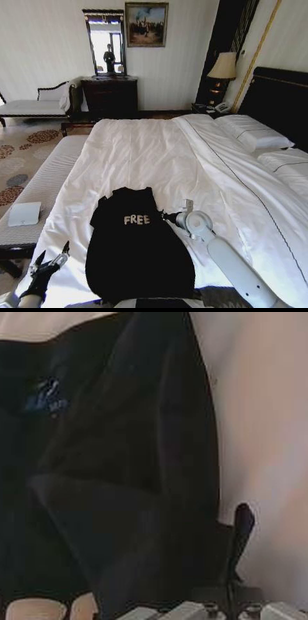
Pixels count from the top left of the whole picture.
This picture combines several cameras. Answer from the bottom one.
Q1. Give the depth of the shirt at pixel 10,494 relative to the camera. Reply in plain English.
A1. It's about 13.9 inches away.

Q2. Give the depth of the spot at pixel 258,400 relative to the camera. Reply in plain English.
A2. It's about 11.9 inches away.

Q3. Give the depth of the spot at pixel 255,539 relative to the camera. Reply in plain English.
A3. It's about 10.4 inches away.

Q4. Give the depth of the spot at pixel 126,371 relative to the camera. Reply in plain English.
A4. It's about 13.8 inches away.

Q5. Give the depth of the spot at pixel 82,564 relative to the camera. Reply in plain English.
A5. It's about 11.6 inches away.

